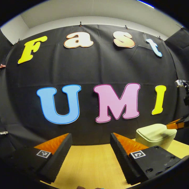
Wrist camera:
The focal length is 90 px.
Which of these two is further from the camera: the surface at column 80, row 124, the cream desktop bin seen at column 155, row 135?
Looks like the surface at column 80, row 124.
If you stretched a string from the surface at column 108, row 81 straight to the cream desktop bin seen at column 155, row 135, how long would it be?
I'd say 49.3cm.
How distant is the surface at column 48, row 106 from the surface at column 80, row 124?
I get 28.0cm.
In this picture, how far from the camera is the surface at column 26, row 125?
About 51.3cm.
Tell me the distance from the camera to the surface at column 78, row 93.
Its depth is about 56.7cm.
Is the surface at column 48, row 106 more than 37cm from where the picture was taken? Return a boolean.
true
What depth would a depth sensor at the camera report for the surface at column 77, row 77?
It's about 56.0cm away.
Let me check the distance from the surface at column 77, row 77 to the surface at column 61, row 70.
Somewhere around 13.4cm.
